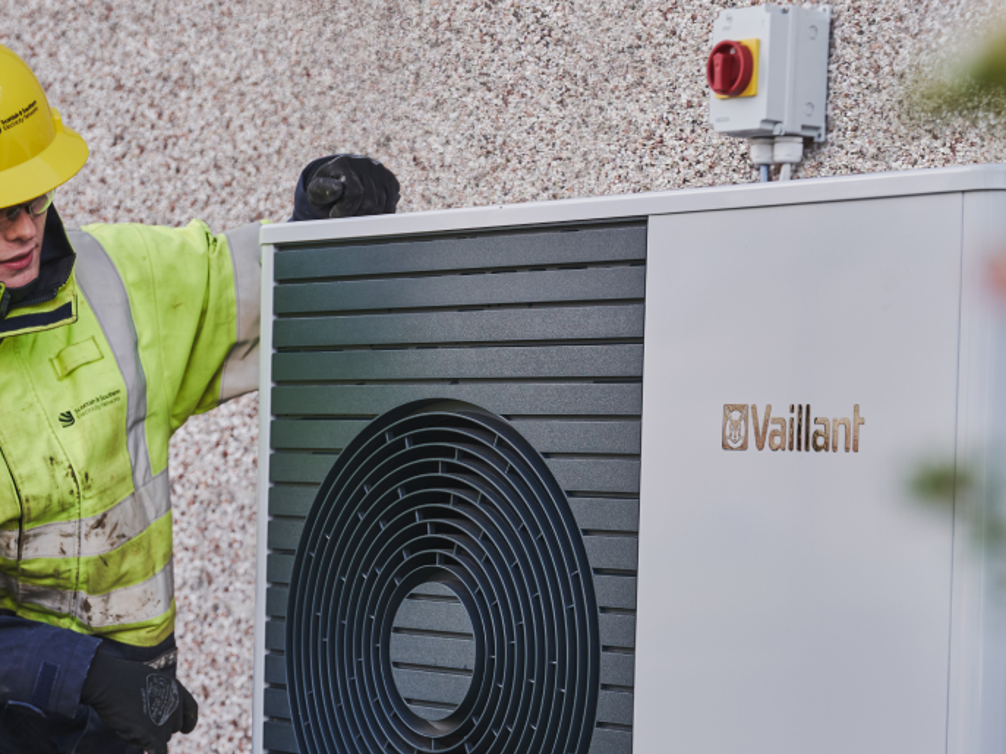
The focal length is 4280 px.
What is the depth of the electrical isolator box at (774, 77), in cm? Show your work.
Edges: (768, 4), (768, 137)
True span ≈ 17.3 cm
Span in pixels = 137 - 4 = 133 px
Depth = focal length · true span / span in pixels = 4280 · 17.3 / 133 = 556.7 cm
